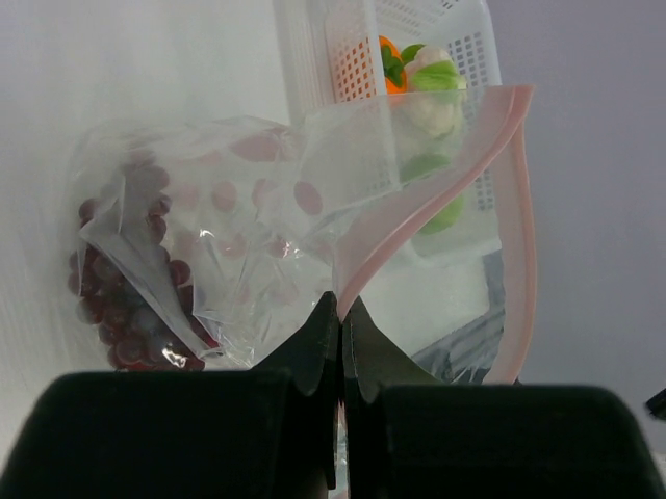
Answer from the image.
camera range to the spot at (21, 27) = 290 mm
camera-to-spot at (102, 152) distance = 321 mm
distance the spot at (455, 326) to the spot at (6, 154) = 580 mm
the spot at (39, 54) camera distance = 296 mm
the spot at (455, 326) camera depth = 639 mm
depth to the spot at (6, 154) = 280 mm
the spot at (127, 267) depth (from camera) = 297 mm
